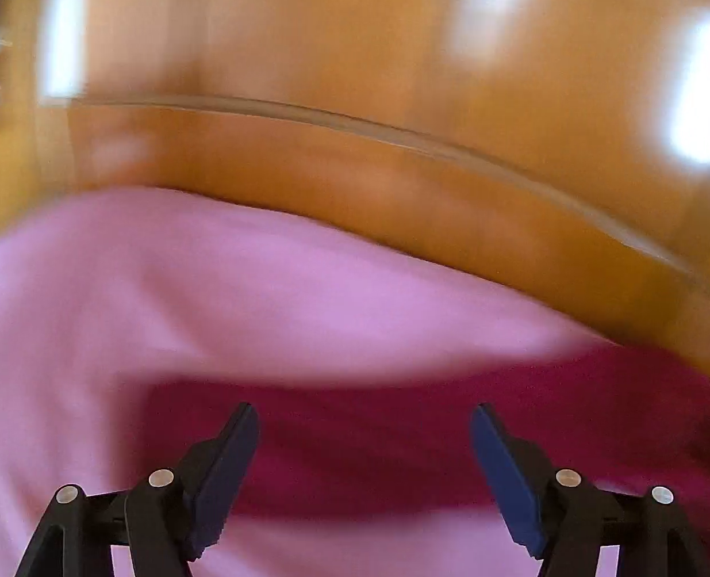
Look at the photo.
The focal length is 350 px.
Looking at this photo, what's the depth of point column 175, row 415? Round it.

22 centimetres

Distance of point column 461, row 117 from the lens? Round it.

41 centimetres

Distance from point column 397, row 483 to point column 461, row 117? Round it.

42 centimetres

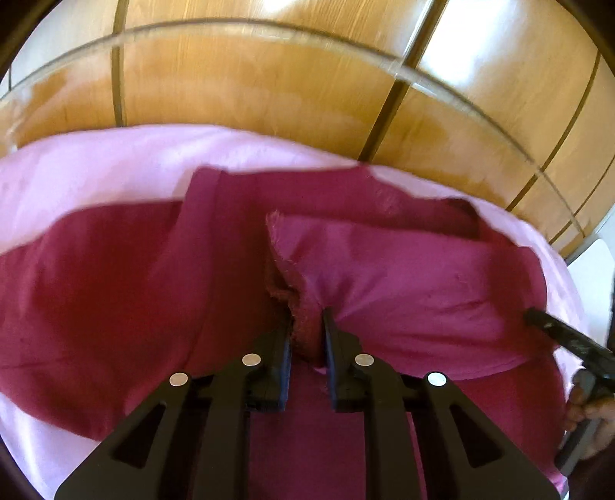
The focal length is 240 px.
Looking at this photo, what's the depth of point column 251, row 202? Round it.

16 centimetres

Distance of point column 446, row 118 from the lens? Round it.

29 centimetres

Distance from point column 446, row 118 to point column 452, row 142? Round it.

5 centimetres

